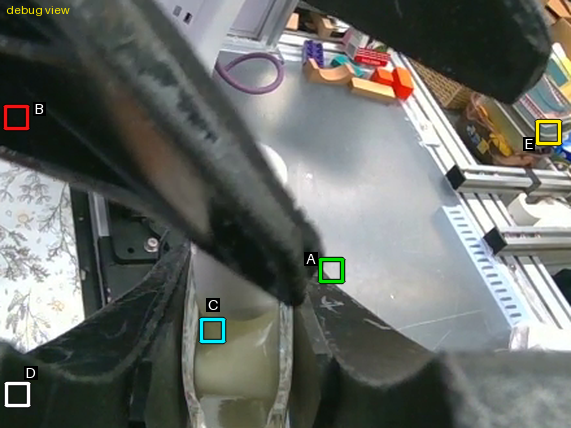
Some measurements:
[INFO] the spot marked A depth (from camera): 0.625 meters
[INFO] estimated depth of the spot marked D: 0.039 meters
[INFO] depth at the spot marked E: 2.440 meters
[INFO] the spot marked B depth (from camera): 0.086 meters
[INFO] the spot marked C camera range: 0.104 meters
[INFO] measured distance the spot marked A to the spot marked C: 0.526 meters
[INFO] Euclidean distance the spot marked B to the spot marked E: 2.647 meters
